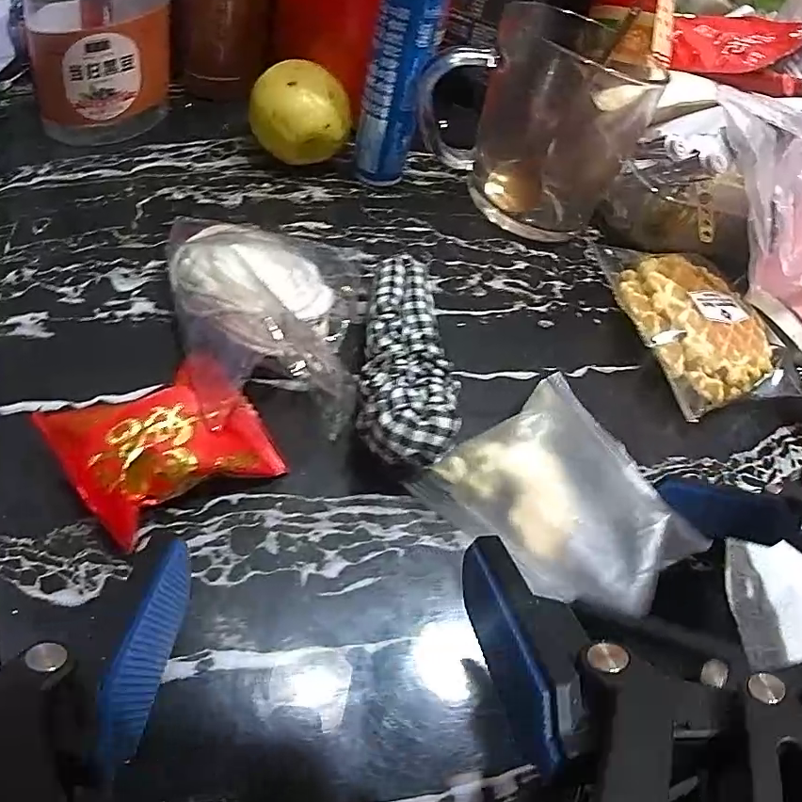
A graduated filter darkens the photo progressively toward its top edge. Which of the yellow fruit located at (x=299, y=106) or the checked cloth scrunchie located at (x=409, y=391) gets darkened more?

the yellow fruit

If something is placed just left of the red foil packet located at (x=126, y=455) in the picture, is it on the side of the red foil packet located at (x=126, y=455) that faces the checked cloth scrunchie?

no

Suppose one were moved onto the camera's line of sight to the other, both keeping their distances. Which of the red foil packet located at (x=126, y=455) or the yellow fruit located at (x=299, y=106) would be blocked?

the yellow fruit

Suppose the image is rotated so its left edge becomes the top edge. Would the red foil packet located at (x=126, y=455) be below or above the yellow fruit located at (x=299, y=106)?

above

